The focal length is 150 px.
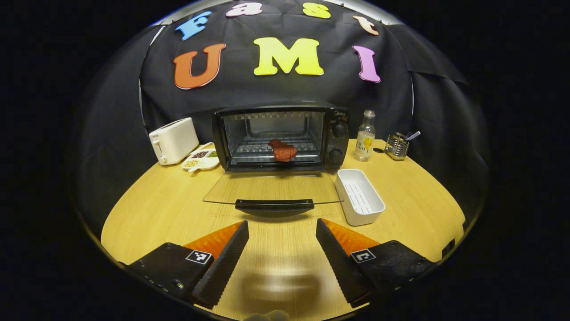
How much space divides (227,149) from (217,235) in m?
0.307

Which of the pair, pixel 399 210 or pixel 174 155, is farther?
pixel 174 155

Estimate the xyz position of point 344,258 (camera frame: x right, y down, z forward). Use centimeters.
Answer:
(4.1, 7.2, 6.8)

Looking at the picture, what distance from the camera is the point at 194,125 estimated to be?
598 millimetres

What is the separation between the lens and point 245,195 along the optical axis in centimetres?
32.3

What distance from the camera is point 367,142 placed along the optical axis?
1.297 ft

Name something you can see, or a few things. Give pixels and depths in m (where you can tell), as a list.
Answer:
- round pale wooden table (276, 263): 0.173 m
- empty white rectangular plastic tray (360, 196): 0.287 m
- black electric oven (280, 138)

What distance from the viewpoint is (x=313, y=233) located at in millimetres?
227

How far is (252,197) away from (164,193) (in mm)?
291

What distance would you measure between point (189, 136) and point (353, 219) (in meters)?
0.679

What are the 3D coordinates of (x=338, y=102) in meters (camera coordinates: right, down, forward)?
(0.276, -0.348, 0.616)

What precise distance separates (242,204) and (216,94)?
0.599 m

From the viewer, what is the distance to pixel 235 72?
0.509 meters

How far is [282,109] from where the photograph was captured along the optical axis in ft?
0.975

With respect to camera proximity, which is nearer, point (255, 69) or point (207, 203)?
point (207, 203)

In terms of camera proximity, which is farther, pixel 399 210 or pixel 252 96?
pixel 252 96

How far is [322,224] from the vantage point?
0.128m

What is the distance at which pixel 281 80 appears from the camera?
1.810ft
